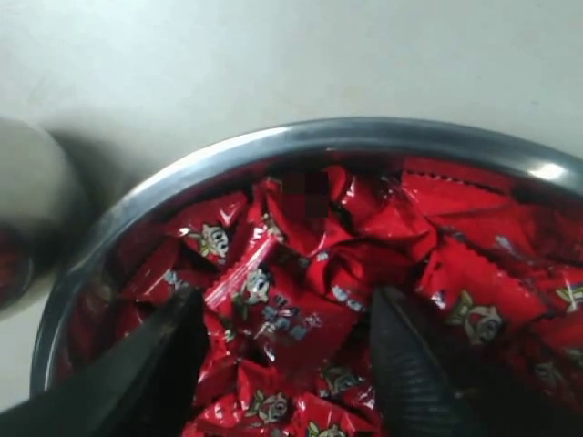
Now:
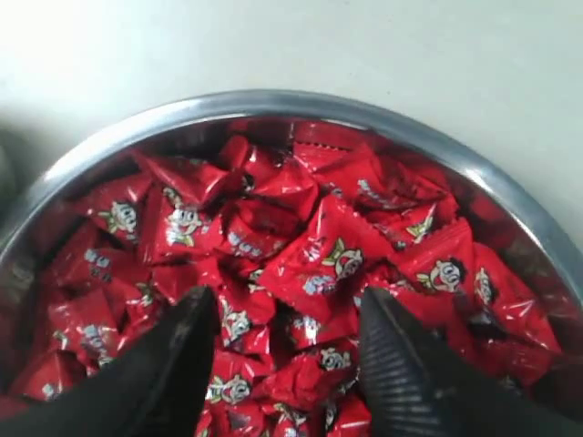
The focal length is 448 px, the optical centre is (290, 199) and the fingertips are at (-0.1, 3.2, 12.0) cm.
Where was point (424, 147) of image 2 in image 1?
out of view
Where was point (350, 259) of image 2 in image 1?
[483, 318]
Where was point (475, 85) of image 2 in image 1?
out of view
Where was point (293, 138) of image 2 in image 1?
[403, 168]
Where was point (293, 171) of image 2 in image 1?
[402, 208]
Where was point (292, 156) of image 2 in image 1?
[400, 186]
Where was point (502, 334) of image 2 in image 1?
out of view
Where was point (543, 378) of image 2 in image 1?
out of view
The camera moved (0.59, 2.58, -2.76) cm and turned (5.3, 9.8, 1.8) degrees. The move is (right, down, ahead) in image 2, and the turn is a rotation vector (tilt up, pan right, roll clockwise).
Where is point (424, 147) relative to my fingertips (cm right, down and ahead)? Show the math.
Match in image 1: out of view, so can't triangulate
Depth ≈ 13.3 cm
Right of the camera = (x - centre x) × depth / focal length = (424 - 290) × 13.3 / 448 = 4.0 cm
Down from the camera = (y - centre y) × depth / focal length = (147 - 199) × 13.3 / 448 = -1.5 cm
From the fingertips = (right, down, depth) - fingertips = (4.0, -1.5, 13.3) - (-0.1, 3.2, 12.0) = (4.1, -4.7, 1.3) cm
Would the fingertips close on that exact spot? no
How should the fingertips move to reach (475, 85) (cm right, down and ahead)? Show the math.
Match in image 1: out of view, so can't triangulate
Depth ≈ 16.4 cm
Right of the camera = (x - centre x) × depth / focal length = (475 - 290) × 16.4 / 448 = 6.8 cm
Down from the camera = (y - centre y) × depth / focal length = (85 - 199) × 16.4 / 448 = -4.2 cm
From the fingertips = (right, down, depth) - fingertips = (6.8, -4.2, 16.4) - (-0.1, 3.2, 12.0) = (6.9, -7.4, 4.4) cm
Would the fingertips close on that exact spot? no
